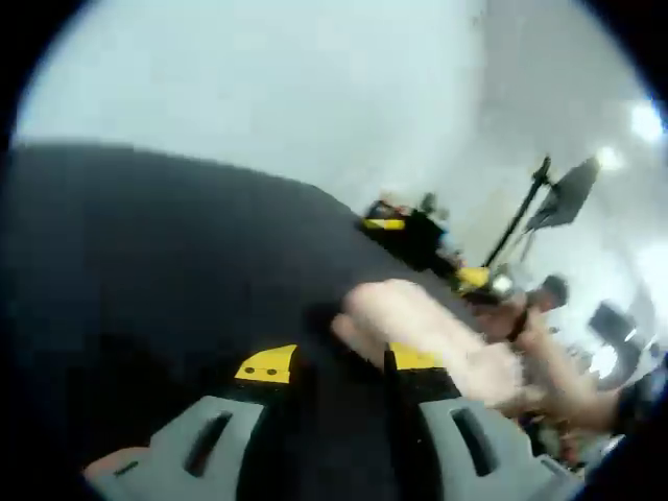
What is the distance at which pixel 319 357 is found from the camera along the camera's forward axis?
0.172 m

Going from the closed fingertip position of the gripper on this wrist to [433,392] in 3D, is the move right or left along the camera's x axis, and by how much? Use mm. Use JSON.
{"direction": "right", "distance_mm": 38}

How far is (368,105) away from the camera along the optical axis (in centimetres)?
69.9

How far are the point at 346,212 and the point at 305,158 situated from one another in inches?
9.36

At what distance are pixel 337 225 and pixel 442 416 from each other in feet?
1.737

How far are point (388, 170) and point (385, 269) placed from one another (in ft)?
2.730

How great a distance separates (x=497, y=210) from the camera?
1.841m

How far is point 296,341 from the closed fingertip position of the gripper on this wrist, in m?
0.067

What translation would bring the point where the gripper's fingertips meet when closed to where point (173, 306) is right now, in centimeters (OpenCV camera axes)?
(-12.5, -0.8, 0.9)

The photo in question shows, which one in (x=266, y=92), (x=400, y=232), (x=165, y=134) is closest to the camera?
(x=165, y=134)

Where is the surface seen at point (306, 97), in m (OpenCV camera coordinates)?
(-0.093, -0.436, 0.513)

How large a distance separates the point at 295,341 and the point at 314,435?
8.4 cm

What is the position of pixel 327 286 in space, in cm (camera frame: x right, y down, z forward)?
(-1.5, 4.5, 28.5)

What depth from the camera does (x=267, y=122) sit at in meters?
0.493

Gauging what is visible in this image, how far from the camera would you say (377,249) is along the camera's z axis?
1.856 feet

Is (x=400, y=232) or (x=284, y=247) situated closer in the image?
(x=284, y=247)

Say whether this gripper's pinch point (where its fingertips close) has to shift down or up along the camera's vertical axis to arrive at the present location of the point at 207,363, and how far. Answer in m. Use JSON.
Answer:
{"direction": "down", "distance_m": 0.023}

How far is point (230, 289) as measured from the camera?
18.7cm

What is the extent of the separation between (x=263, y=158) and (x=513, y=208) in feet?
7.662

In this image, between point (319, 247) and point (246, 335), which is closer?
point (246, 335)

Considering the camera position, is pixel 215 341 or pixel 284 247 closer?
pixel 215 341

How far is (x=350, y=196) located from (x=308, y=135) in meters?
0.442

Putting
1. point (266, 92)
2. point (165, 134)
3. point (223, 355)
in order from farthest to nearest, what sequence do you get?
point (266, 92)
point (165, 134)
point (223, 355)

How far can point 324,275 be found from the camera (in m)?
0.306

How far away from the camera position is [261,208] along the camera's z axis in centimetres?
40.5

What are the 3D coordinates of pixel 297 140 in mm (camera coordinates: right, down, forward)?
(-125, -337, 605)

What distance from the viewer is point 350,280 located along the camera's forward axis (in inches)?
13.09
